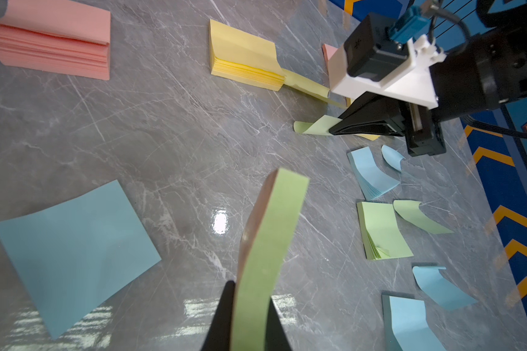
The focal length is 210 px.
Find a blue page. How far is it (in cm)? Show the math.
Location: (80, 248)
Edges: (56, 205), (106, 298)
Apparent size = √((106 − 56)² + (298 − 205)²) = 106 px
True size ≈ 7.6 cm
Distance from the camera = focal length × true size ÷ apparent size = 210 × 7.6 ÷ 106 = 15.1 cm
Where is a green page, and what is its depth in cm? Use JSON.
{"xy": [388, 245], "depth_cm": 29.6}
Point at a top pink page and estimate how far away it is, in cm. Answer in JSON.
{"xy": [47, 14], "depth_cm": 19.2}
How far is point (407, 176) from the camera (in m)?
0.395
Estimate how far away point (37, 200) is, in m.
0.160
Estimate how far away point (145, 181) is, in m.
0.196
